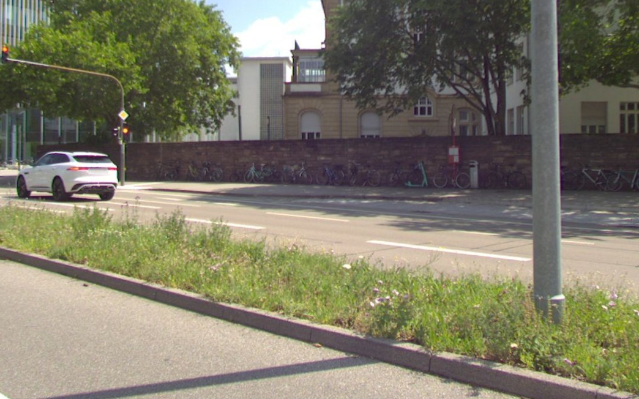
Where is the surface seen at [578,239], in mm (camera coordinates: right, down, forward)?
(5136, 759, 12300)

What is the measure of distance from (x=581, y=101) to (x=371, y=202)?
1607 centimetres

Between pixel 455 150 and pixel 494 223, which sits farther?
pixel 455 150

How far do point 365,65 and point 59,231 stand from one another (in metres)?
17.1

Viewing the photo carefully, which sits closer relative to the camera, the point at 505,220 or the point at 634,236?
the point at 634,236

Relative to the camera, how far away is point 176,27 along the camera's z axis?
4044 centimetres

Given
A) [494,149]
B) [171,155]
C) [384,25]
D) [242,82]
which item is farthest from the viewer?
[242,82]

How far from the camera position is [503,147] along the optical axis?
25837mm

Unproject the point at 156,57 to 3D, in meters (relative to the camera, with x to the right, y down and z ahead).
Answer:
(-10.33, -8.76, 37.90)

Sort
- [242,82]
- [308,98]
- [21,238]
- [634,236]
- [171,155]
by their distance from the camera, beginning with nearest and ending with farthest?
1. [21,238]
2. [634,236]
3. [171,155]
4. [308,98]
5. [242,82]

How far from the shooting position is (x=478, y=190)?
84.2ft

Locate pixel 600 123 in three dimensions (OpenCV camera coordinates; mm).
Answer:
(15008, -3939, 32585)

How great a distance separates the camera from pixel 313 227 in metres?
13.7

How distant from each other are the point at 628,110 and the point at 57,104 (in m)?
32.4

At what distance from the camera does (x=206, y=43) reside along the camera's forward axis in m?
39.1

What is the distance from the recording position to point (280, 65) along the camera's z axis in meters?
72.0

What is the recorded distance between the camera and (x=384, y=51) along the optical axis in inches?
1001

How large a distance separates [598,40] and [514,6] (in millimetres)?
3761

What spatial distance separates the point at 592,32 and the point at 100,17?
31.4 m

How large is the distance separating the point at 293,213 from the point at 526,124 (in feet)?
68.4

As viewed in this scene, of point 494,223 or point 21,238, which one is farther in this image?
point 494,223

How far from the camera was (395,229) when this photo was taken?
13.7 meters

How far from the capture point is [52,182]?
66.6 feet
